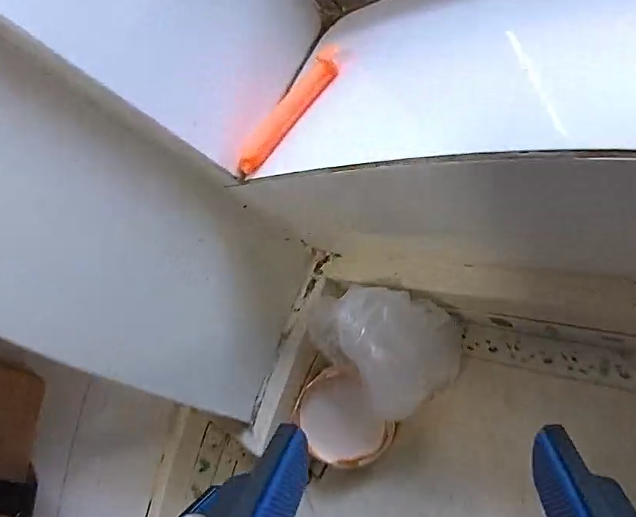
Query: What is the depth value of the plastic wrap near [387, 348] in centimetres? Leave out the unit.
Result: 18.5
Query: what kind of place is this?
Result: it's a worn, off-white corner with white panels and dark specks and stains.
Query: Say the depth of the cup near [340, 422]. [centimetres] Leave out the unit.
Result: 22.3
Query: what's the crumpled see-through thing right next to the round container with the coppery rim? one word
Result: bag
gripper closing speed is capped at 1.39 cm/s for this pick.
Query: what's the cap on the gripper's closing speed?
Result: it's capped at 1.39 cm/s.
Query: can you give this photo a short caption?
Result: a gripper reaches toward a corner with a clear plastic bag, a round container and a bright orange stick nearby.
